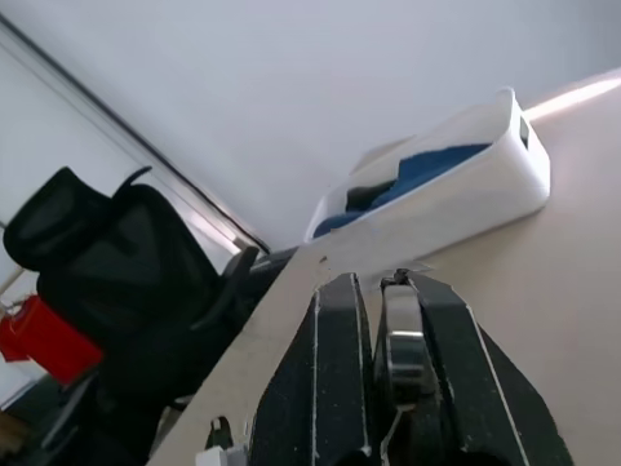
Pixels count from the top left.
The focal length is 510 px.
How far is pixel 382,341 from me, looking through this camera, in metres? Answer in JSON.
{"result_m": 0.069}
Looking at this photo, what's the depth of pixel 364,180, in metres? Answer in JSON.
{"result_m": 0.609}
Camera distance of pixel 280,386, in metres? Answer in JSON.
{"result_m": 0.067}
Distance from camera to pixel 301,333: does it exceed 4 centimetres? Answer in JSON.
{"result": true}
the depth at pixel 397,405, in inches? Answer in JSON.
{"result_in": 2.5}
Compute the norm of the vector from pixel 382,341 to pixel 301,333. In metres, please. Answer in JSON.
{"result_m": 0.013}
